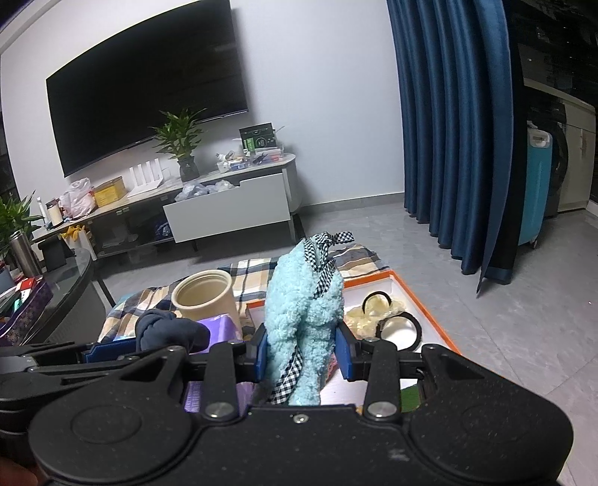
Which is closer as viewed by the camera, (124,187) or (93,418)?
(93,418)

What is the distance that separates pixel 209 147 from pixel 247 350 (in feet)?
5.434

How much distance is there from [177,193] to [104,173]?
79.3 centimetres

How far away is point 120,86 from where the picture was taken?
117.5 cm

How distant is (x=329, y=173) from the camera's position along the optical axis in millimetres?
1671

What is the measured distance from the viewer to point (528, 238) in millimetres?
995

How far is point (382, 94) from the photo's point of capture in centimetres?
140.1

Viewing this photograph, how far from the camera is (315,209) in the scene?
178.9 cm

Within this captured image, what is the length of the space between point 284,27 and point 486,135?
124.8 cm

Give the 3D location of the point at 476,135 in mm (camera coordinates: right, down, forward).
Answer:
(618, -443, 764)

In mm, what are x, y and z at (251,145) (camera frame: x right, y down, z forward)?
(-276, -653, 1457)

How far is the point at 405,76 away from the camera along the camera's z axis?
46.42 inches

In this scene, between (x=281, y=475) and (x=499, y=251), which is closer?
(x=281, y=475)

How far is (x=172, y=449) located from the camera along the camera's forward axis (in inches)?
1.55

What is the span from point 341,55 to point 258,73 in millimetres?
494

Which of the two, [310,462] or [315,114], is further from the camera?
[315,114]

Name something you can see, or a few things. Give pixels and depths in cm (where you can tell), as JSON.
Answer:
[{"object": "dark cloth", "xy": [168, 330], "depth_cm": 17.0}, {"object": "glass table", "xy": [56, 295]}]

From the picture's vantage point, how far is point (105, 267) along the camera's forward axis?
5.282 feet
